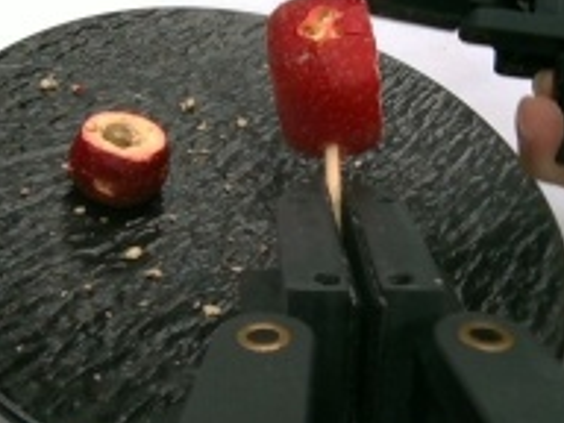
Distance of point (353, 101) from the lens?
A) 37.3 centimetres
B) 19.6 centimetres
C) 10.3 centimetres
C

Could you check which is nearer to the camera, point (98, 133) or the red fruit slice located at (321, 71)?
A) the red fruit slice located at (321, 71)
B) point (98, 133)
A

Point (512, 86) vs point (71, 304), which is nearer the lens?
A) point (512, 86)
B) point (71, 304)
B

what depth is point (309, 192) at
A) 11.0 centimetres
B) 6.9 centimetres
A

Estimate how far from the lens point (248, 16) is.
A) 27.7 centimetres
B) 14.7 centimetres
A

